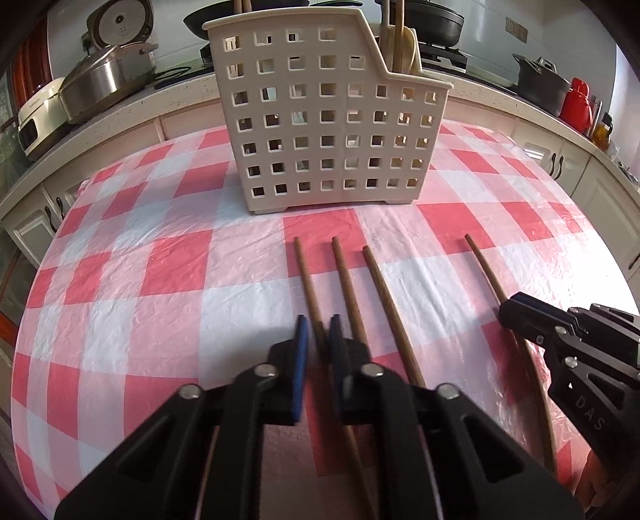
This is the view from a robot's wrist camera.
> Tell me how much more distant the red-and-white checked tablecloth at 159,260 is than the white perforated utensil basket at 328,132. I need it in millimeters.
Approximately 23 mm.
> closest to cam between the kitchen counter at 168,95 and point 415,458?
Point 415,458 is closer.
> Say the depth of point 398,254. I need it in millimeters.
It's roughly 163 mm from the lens.
> distance from camera to point 452,163 in millimeters?
250 mm.
> Relative to the camera, is point 358,465 nearer than point 255,135?
Yes
